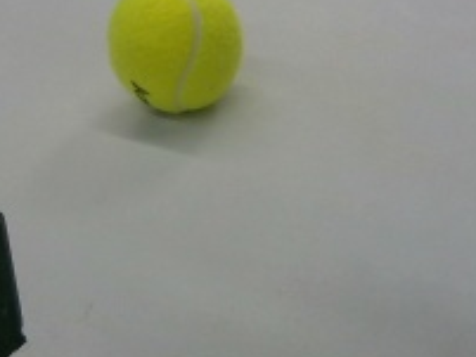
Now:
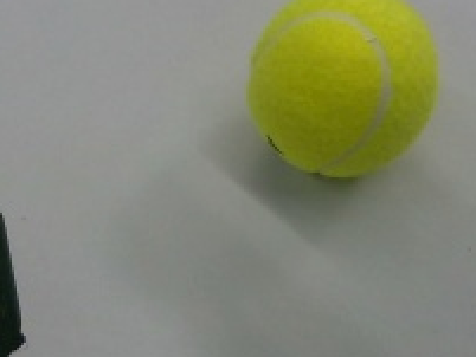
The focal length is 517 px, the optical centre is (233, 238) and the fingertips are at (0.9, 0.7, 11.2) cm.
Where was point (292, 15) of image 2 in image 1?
out of view
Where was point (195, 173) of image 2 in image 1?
[86, 137]
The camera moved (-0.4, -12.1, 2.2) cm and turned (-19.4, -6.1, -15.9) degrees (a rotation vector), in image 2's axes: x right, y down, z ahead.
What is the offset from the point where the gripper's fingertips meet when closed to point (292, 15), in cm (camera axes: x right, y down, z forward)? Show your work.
In image 1: out of view, so can't triangulate
Estimated depth ≈ 16.7 cm
Right of the camera = (x − centre x) × depth / focal length = (292 − 233) × 16.7 / 517 = 1.9 cm
Down from the camera = (y − centre y) × depth / focal length = (15 − 238) × 16.7 / 517 = -7.2 cm
Offset = (right, down, depth) − fingertips = (1.9, -7.2, 16.7) − (0.9, 0.7, 11.2) = (1.0, -7.9, 5.5) cm
Between the fingers? no
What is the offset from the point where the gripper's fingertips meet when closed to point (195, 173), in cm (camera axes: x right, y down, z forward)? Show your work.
In image 1: (86, 137)
Lens distortion: small
Without the rotation = (86, 137) rotated by (19.4, 6.1, 15.9) degrees = (190, -95)
Parallax in y = -95 − 173 = -268 px
Pixels from centre = -95 − 238 = -333 px
Depth = (focal length × move down − pixels from centre × move ahead) / parallax = (517 × (-12.1) − (-333) × 2.2) / (-268) = (-6255.7 − (-732.6)) / (-268) = -5523.1 / (-268) = 20.6 cm
Right of the camera = (x − centre x) × depth / focal length = (195 − 233) × 20.6 / 517 = -1.5 cm
Down from the camera = (y − centre y) × depth / focal length = (173 − 238) × 20.6 / 517 = -2.6 cm
Offset = (right, down, depth) − fingertips = (-1.5, -2.6, 20.6) − (0.9, 0.7, 11.2) = (-2.4, -3.3, 9.4) cm
Between the fingers? no
